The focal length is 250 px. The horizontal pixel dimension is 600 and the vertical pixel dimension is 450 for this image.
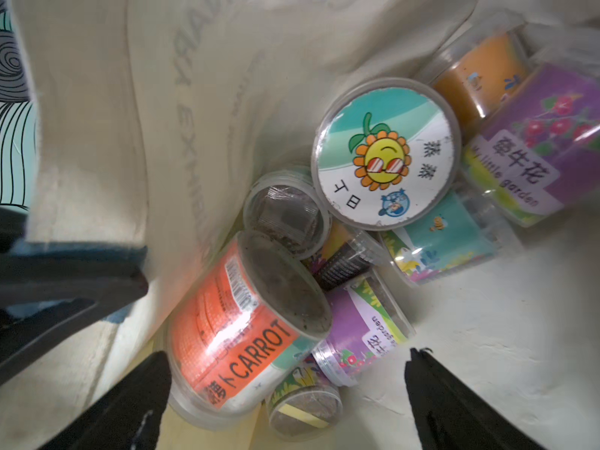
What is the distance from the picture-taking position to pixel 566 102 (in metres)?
0.124

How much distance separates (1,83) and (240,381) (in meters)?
0.678

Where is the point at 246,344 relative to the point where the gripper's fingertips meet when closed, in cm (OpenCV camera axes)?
(-2.5, 1.5, 5.0)

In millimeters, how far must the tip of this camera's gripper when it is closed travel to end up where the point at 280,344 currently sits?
54

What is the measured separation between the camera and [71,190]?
74 millimetres

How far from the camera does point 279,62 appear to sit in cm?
14.7

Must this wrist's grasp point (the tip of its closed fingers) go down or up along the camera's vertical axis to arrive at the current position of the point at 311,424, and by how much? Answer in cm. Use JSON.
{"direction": "down", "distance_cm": 9.3}

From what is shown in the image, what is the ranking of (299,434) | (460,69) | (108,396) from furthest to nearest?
(299,434)
(460,69)
(108,396)

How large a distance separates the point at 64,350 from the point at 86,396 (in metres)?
0.026

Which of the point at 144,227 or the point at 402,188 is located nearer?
the point at 144,227

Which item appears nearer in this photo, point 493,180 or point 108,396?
point 108,396

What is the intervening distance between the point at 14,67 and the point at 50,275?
659 millimetres

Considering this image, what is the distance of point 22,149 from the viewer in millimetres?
463

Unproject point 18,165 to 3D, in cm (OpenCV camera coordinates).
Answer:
(-55.6, -10.9, 45.8)

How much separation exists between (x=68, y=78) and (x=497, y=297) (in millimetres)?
255

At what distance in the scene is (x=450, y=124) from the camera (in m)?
0.146

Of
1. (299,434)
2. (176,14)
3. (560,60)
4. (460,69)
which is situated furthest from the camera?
(299,434)

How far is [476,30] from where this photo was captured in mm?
161

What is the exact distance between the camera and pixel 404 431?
0.651ft

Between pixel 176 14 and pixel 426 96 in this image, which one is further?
pixel 426 96

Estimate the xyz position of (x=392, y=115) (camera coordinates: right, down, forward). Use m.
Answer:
(0.054, -0.060, 0.151)

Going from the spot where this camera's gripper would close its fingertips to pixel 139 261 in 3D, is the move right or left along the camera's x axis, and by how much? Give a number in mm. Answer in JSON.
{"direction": "left", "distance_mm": 59}

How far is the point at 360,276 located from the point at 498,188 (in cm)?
9.9

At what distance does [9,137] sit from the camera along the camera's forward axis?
44.7cm

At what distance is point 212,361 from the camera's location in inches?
5.85

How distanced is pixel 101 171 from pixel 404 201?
0.155 m

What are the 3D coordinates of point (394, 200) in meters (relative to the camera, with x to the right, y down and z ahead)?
(0.059, -0.015, 0.164)
